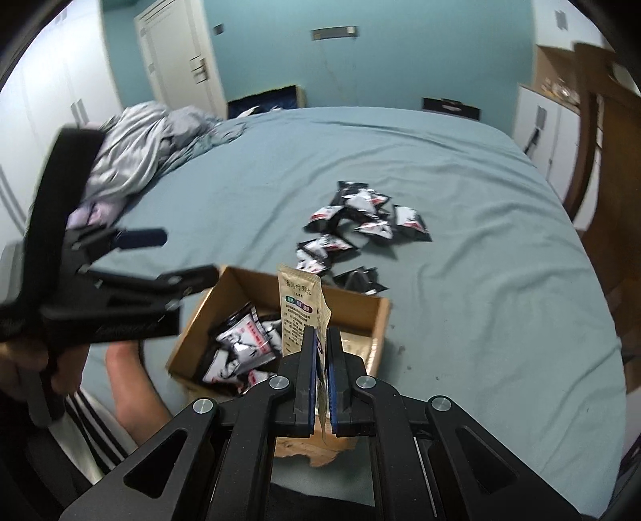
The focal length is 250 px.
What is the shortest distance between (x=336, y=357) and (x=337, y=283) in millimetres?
208

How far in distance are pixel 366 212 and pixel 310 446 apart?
0.28m

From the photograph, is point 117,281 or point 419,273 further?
point 419,273

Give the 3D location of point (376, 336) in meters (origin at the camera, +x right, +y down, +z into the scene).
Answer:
(0.043, 0.049, 0.184)

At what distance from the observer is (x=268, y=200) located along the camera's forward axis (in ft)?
1.46

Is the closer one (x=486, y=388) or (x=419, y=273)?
(x=486, y=388)

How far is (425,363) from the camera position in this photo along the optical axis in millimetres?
226

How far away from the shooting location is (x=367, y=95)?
146.6cm

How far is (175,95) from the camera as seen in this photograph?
1827 mm

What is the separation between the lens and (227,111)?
1.79 m

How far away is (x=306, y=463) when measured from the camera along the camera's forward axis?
178mm

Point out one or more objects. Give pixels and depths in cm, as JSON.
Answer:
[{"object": "cardboard box", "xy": [236, 280], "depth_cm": 26.8}]

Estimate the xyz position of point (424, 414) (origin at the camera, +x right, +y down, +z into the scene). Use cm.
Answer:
(3.3, 4.6, 6.5)

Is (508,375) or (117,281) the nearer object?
(117,281)

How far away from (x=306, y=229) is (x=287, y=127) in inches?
23.18

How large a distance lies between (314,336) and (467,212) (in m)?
0.38

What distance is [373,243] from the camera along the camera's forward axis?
341 mm

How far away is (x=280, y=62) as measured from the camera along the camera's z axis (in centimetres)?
141.6
